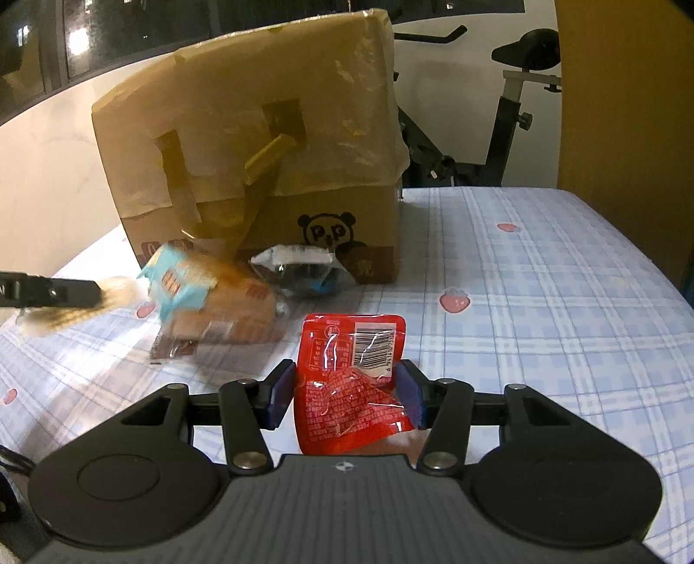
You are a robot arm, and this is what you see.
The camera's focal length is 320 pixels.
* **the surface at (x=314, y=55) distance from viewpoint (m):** 0.176
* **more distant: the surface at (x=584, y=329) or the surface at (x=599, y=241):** surface at (x=599, y=241)
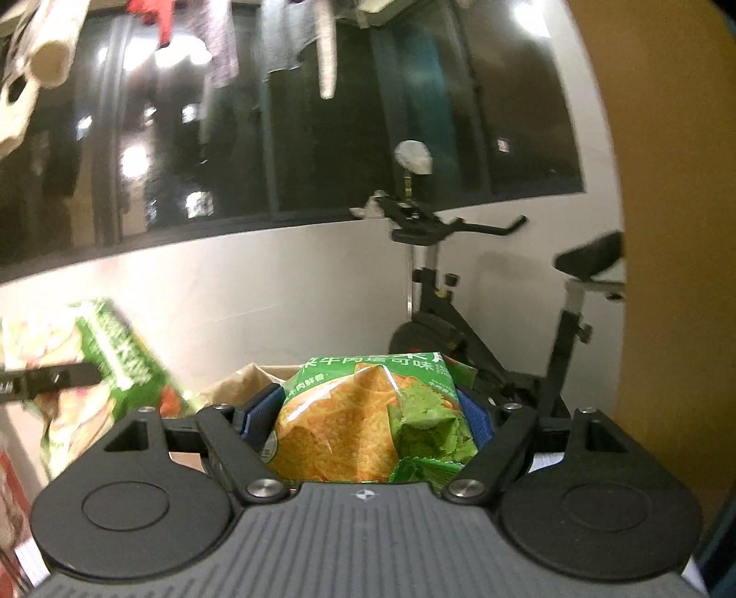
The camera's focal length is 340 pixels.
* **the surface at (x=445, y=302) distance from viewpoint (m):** 1.272
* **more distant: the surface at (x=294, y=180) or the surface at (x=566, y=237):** surface at (x=294, y=180)
